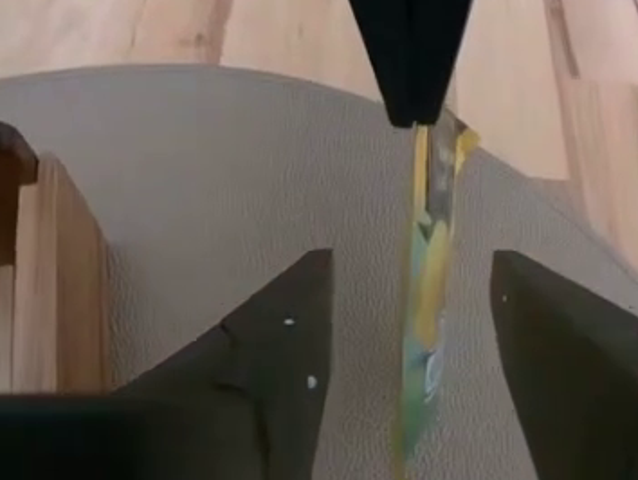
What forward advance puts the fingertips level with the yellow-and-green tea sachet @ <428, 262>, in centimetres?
1.1cm

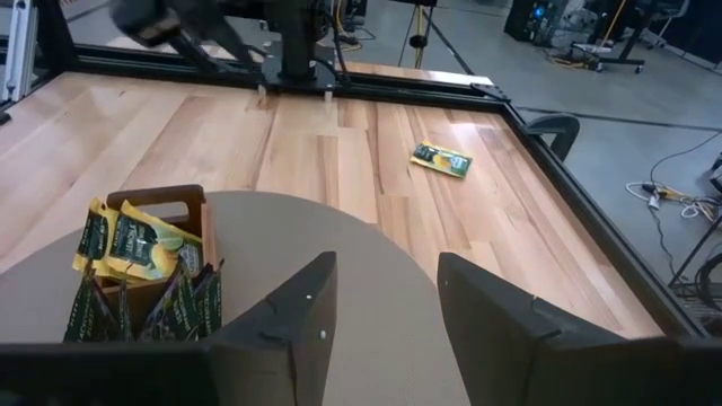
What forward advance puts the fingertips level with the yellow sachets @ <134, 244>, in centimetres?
13.6cm

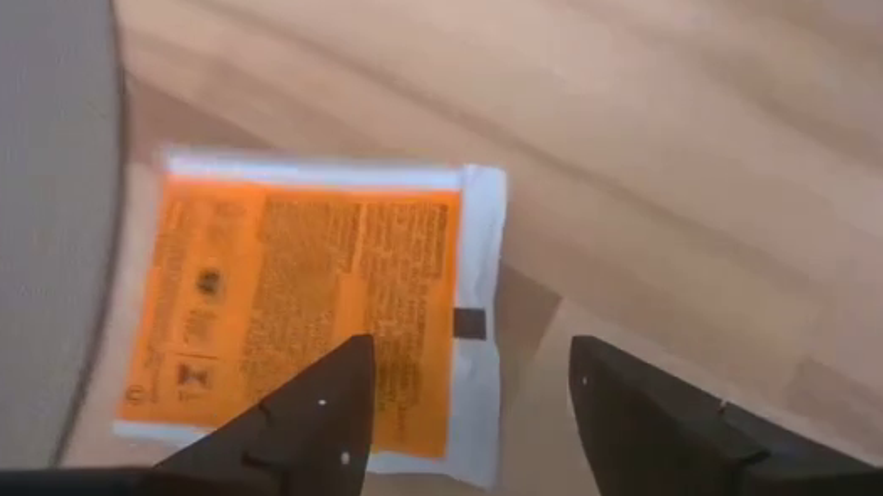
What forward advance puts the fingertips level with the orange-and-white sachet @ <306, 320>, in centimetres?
1.2cm

